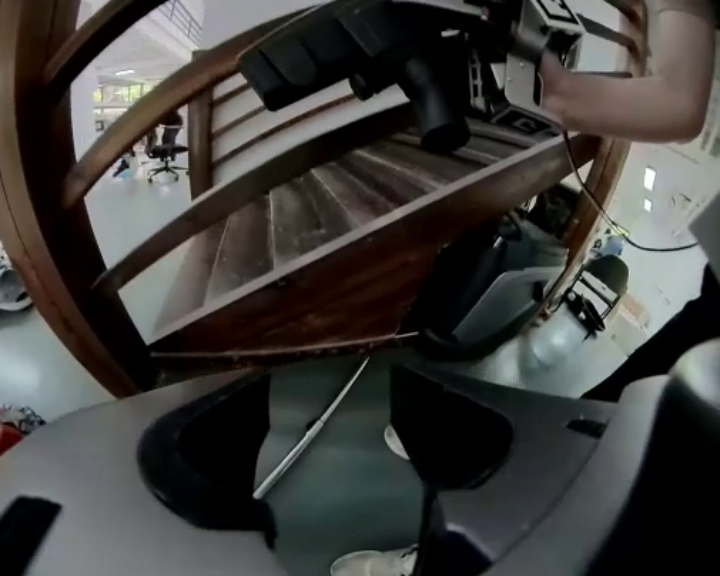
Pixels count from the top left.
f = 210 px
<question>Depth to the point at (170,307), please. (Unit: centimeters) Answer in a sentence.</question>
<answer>In this image, the depth of the point at (170,307) is roughly 67.1 cm.</answer>
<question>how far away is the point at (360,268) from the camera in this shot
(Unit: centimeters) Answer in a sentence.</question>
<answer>In camera coordinates, the point at (360,268) has a depth of 63.5 cm.</answer>
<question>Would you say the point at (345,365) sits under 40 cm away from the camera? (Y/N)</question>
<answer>N</answer>
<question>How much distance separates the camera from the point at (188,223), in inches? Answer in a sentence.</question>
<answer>From where the picture was taken, the point at (188,223) is about 11.4 in away.</answer>
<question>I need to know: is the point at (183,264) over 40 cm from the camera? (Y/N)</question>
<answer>Y</answer>
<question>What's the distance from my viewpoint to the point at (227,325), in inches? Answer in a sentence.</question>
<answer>The camera is separated from the point at (227,325) by 23.5 in.</answer>
